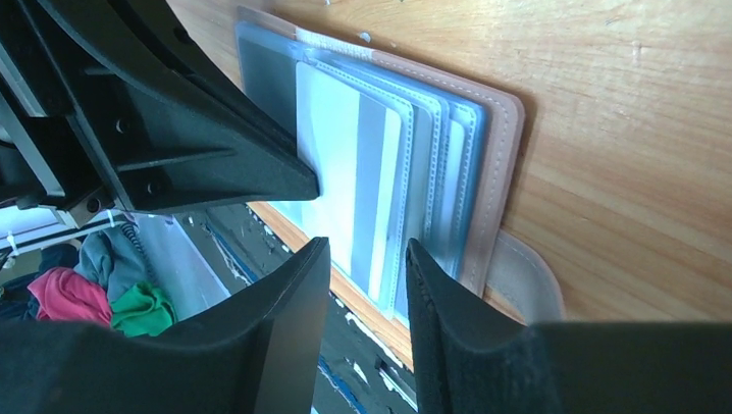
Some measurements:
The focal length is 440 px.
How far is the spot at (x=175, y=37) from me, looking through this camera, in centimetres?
About 17.5 centimetres

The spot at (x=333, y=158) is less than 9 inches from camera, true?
Yes

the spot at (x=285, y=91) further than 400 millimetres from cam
No

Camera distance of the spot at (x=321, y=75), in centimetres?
About 15.7 centimetres

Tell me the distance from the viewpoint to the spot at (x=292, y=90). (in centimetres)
About 18.1 centimetres

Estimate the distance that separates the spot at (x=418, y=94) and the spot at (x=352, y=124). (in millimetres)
About 32 millimetres

